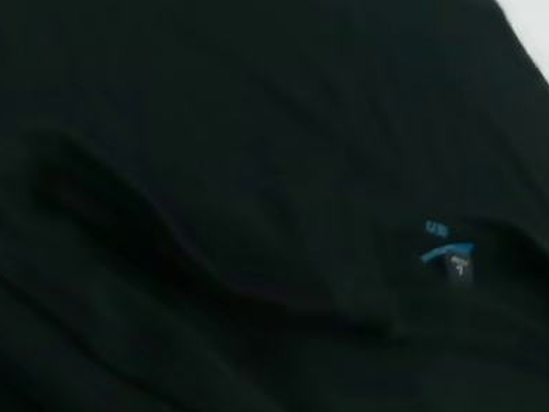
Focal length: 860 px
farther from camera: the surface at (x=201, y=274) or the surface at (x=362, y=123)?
surface at (x=362, y=123)
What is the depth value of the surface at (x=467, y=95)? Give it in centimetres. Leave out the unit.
49.6
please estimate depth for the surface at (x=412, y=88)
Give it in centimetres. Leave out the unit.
46.4
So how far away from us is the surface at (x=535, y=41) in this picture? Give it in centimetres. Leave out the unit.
65.3
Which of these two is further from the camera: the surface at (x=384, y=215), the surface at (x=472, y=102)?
surface at (x=472, y=102)
